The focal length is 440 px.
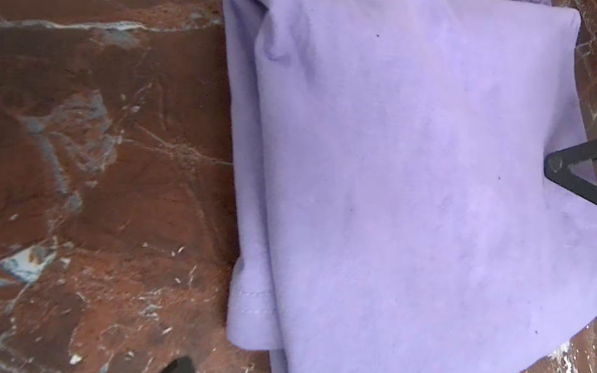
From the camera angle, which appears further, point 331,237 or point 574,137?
point 574,137

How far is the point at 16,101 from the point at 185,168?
55mm

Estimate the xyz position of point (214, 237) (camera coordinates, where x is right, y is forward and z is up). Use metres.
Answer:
(-0.030, 0.189, -0.017)

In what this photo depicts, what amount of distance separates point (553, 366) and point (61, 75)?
1.002ft

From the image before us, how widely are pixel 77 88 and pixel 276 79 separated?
0.07 m

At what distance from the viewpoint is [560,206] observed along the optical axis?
0.26m

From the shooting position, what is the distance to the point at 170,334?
0.595 ft

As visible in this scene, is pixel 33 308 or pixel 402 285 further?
pixel 402 285

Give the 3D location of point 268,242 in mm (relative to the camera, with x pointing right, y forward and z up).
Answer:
(-10, 181, -19)

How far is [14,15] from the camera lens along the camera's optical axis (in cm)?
16.6

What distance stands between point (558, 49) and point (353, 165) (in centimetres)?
17.9

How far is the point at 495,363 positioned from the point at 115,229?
0.631ft

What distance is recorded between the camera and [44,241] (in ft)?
0.55

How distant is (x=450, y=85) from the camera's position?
0.21 meters

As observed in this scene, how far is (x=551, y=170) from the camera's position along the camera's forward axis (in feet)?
0.81

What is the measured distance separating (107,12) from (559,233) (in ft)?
0.86

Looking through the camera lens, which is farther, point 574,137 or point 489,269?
point 574,137

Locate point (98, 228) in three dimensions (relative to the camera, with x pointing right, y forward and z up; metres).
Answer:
(-0.066, 0.174, -0.012)

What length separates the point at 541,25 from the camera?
0.25 meters

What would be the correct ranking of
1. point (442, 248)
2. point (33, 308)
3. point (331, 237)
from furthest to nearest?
point (442, 248)
point (331, 237)
point (33, 308)

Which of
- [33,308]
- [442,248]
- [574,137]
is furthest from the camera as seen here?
[574,137]

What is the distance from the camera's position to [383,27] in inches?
7.46

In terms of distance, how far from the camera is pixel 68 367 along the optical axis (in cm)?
16.9
